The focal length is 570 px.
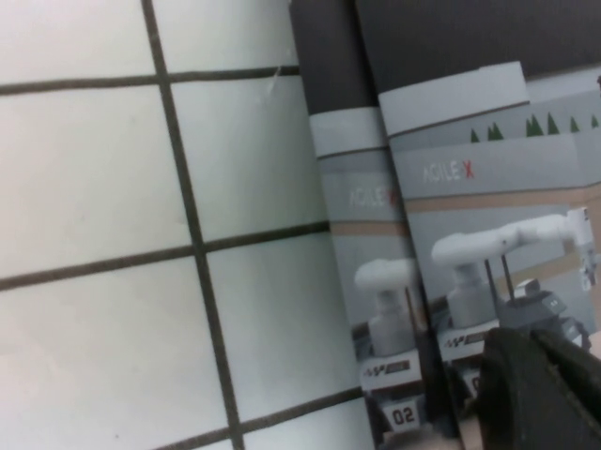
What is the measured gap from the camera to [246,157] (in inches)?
6.66

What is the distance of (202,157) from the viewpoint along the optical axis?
0.165 meters

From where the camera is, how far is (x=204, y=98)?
16.9 centimetres

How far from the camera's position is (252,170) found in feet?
0.555

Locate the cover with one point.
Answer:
(488, 187)

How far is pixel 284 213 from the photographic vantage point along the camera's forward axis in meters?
0.171

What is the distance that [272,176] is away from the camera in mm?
171

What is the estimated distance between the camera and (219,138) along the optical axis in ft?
0.550

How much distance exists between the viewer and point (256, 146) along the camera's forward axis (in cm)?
17.1

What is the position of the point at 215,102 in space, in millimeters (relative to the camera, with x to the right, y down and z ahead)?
(-24, -39, 169)
